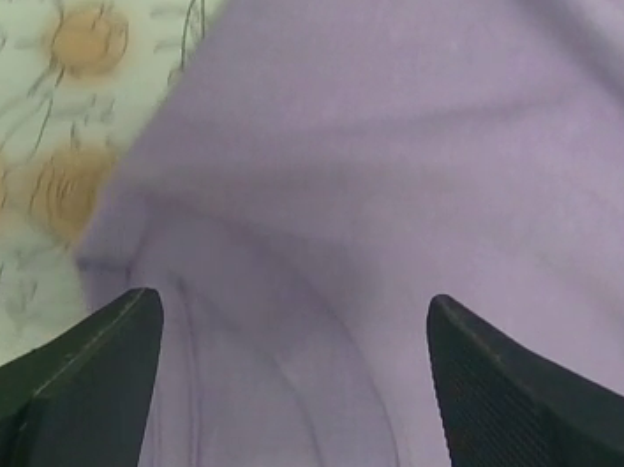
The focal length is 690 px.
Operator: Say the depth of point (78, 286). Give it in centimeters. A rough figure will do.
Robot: 18 centimetres
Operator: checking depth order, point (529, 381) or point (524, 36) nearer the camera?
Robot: point (529, 381)
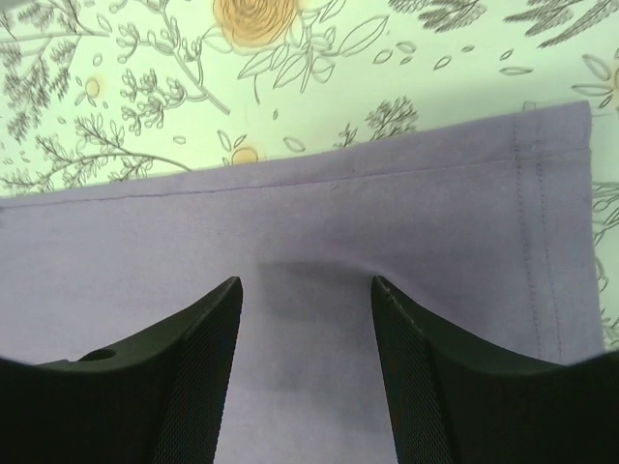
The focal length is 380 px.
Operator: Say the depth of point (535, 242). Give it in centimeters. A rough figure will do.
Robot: 13 centimetres
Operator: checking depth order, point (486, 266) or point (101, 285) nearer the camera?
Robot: point (486, 266)
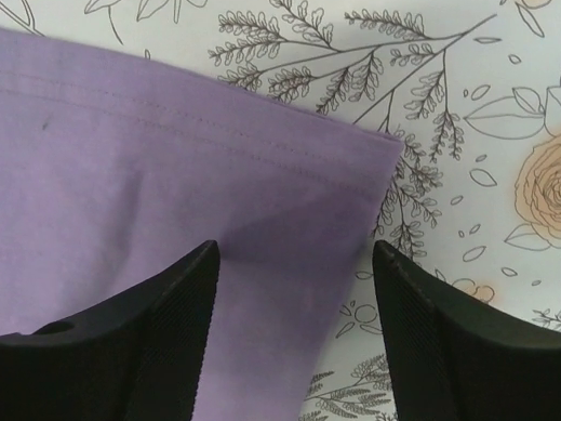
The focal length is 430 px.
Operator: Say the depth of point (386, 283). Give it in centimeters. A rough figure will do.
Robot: 13 centimetres
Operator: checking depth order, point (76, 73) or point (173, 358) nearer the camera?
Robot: point (173, 358)
